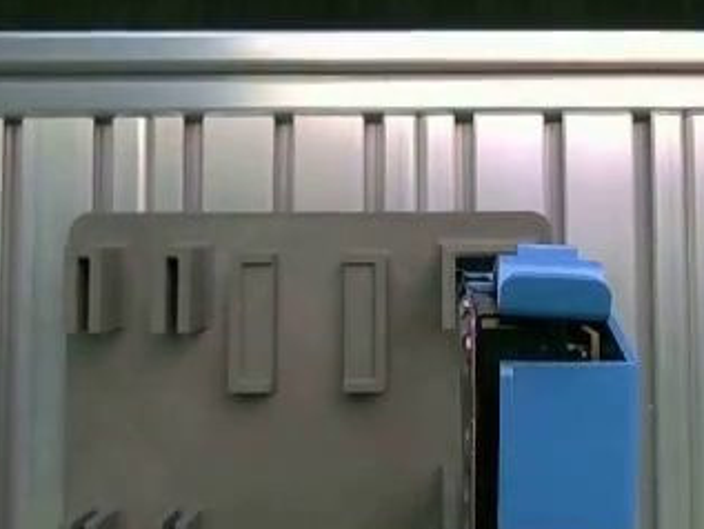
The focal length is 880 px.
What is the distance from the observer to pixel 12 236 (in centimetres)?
40.4

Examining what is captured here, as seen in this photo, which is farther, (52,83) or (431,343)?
(52,83)

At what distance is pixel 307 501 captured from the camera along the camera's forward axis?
0.382m

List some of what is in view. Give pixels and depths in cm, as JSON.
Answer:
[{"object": "disk", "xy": [560, 425], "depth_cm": 11.9}, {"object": "plate", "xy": [305, 483], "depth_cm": 38.2}]

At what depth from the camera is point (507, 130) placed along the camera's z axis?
379 mm

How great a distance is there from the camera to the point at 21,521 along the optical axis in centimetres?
40.5

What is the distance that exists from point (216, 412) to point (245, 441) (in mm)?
17

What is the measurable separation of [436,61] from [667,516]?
0.224 meters

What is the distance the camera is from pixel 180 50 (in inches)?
15.43

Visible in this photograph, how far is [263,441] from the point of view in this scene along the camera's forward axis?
383 millimetres

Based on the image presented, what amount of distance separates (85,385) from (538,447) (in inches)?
12.00

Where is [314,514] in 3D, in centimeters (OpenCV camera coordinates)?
(-1.4, 10.4, 38.2)

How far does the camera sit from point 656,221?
0.373 metres

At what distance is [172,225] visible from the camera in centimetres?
38.6

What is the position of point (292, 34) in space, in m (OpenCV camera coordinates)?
(-0.026, -0.101, 0.386)

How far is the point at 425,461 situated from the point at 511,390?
26.4 cm

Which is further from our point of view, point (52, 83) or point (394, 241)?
point (52, 83)
